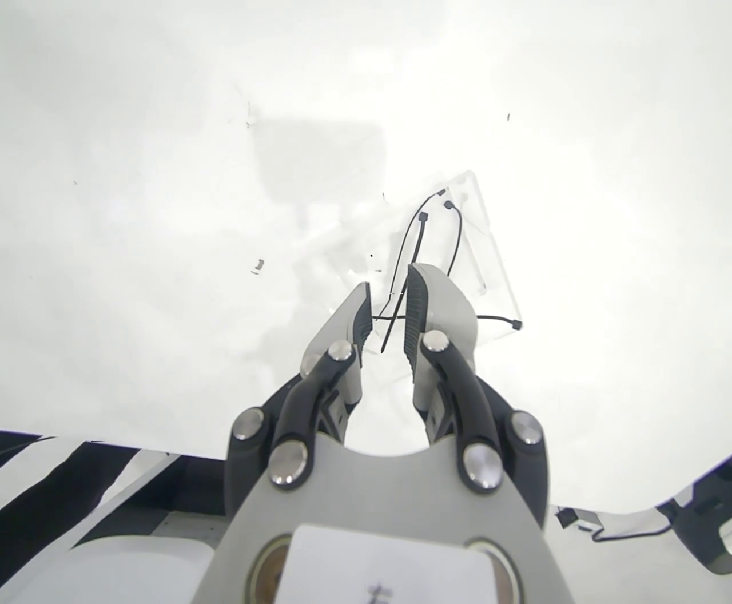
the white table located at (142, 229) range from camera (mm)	148
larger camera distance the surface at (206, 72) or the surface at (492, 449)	surface at (206, 72)
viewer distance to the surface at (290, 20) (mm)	116
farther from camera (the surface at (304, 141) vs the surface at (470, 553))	surface at (304, 141)
